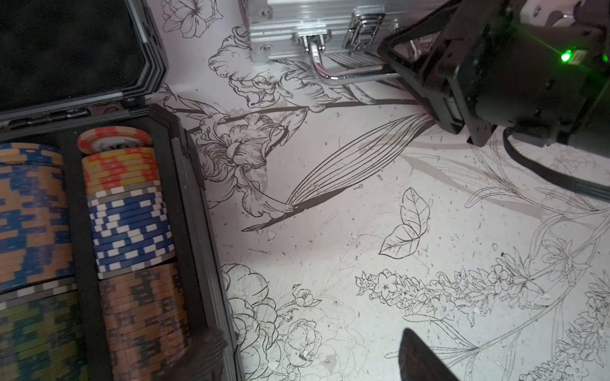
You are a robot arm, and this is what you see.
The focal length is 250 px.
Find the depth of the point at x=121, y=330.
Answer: The depth is 13.1 cm.
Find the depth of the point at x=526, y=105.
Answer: The depth is 14.2 cm.
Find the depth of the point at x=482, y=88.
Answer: The depth is 15.8 cm.
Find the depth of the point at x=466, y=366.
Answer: The depth is 20.5 cm.
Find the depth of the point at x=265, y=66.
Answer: The depth is 24.6 cm.
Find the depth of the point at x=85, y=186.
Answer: The depth is 15.5 cm.
